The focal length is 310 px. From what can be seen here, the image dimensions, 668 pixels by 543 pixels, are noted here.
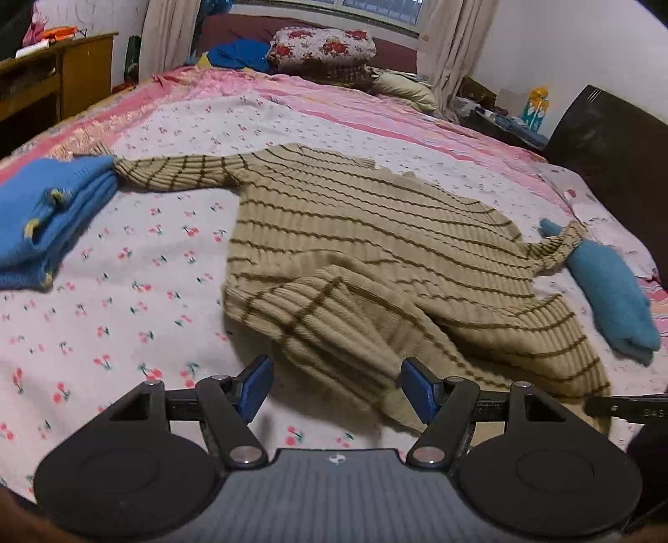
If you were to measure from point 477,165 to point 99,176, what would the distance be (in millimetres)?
875

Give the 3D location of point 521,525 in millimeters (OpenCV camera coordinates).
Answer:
(31, 40, 34)

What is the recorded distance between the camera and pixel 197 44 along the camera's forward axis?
1558 millimetres

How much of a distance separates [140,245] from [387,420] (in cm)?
26.7

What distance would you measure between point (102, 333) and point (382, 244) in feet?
0.909

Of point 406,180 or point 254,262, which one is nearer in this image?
point 254,262

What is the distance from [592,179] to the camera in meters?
1.062

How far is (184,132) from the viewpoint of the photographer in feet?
1.517

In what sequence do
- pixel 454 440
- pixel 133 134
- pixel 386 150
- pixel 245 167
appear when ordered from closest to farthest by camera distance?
pixel 454 440, pixel 245 167, pixel 133 134, pixel 386 150

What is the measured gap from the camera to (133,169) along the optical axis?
11.92 inches

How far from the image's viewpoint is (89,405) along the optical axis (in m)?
0.144

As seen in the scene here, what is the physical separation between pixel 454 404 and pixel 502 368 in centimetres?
19.5

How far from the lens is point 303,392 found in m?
0.210

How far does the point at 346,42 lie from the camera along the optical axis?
1370 millimetres

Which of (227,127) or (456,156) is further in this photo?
(456,156)

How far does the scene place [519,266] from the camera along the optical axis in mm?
394

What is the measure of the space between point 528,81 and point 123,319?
2590 millimetres

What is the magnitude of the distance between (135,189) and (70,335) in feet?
0.724

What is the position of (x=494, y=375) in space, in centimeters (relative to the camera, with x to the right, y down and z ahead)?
(13.5, 7.4, 23.8)

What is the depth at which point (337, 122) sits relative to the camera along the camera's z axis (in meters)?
0.691

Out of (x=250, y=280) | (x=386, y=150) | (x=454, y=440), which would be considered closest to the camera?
(x=454, y=440)

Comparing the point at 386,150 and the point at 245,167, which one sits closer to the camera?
the point at 245,167

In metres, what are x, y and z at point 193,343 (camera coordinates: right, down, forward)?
(-0.105, 0.039, 0.208)
